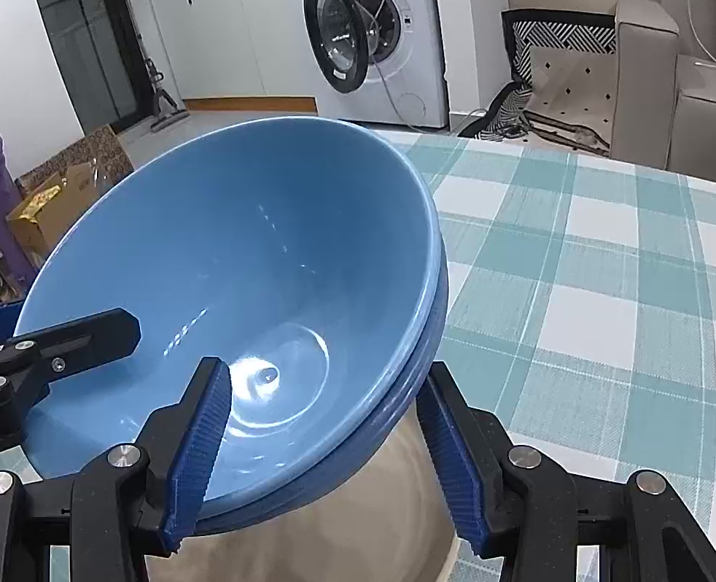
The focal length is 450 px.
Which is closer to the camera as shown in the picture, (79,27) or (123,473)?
(123,473)

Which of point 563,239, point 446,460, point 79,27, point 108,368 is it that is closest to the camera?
point 446,460

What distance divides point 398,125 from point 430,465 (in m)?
1.70

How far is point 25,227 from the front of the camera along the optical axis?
1.09 metres

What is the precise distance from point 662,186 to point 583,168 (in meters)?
0.10

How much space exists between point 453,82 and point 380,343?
5.381 ft

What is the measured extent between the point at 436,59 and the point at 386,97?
0.894ft

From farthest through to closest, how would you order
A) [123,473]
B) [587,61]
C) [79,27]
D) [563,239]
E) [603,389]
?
[79,27], [587,61], [563,239], [603,389], [123,473]

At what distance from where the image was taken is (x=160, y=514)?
66 millimetres

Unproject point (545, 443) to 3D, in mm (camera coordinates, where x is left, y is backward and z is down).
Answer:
(-117, -248, 95)

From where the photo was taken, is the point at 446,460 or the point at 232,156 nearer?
the point at 446,460

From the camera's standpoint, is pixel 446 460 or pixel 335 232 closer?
pixel 446 460

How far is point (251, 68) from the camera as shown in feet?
6.83

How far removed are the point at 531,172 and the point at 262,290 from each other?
405 mm

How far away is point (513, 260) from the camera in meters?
0.38

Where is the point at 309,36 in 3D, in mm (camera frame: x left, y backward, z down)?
(184, -1611, -1037)

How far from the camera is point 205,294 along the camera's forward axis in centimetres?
19.9

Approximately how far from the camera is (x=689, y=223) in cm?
37.1

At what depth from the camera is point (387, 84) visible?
5.371ft

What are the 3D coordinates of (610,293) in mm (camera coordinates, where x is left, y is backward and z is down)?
(-210, -329, 5)

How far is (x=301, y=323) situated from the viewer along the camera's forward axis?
0.624 feet

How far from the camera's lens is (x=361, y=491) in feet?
0.76

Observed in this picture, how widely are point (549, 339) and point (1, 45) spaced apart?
191.0cm
